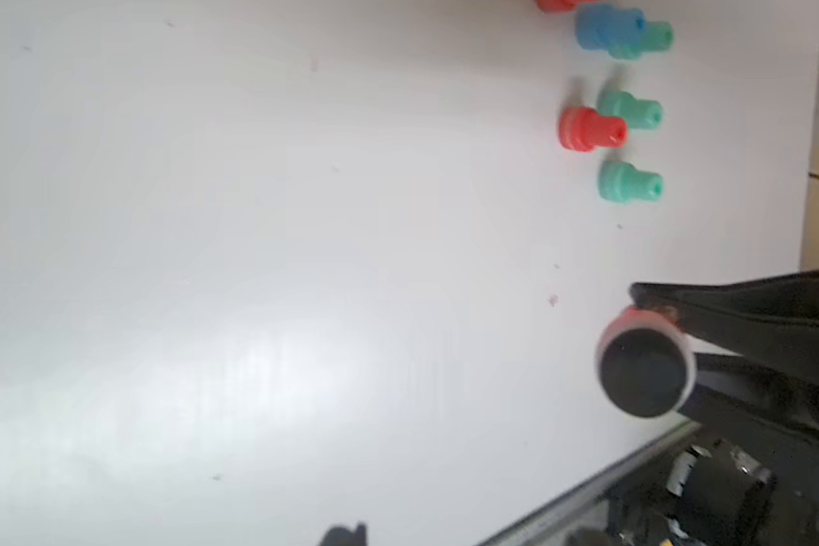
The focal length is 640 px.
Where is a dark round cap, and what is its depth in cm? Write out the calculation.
Position in the image: (639, 365)
Endpoints: (598, 372), (687, 372)
Span in pixels = 687 - 598 = 89 px
Physical span ~ 2.4 cm
Depth = focal length * physical span / span in pixels = 640 * 2.4 / 89 = 17.3 cm
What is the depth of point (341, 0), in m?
0.288
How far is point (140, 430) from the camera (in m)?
0.252
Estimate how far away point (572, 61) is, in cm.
40.0
